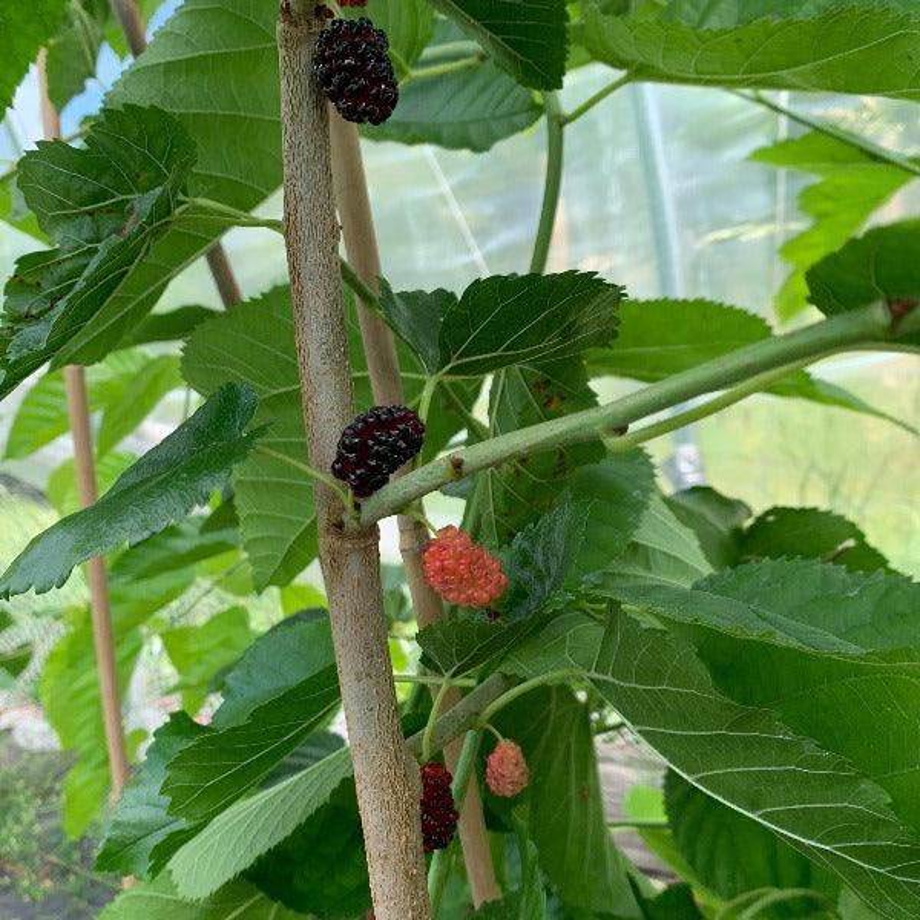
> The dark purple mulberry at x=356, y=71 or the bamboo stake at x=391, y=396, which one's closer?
The dark purple mulberry, by the look of it.
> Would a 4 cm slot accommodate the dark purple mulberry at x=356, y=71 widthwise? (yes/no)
Yes.
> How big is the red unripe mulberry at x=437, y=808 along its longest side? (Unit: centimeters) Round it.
That's around 2 cm.
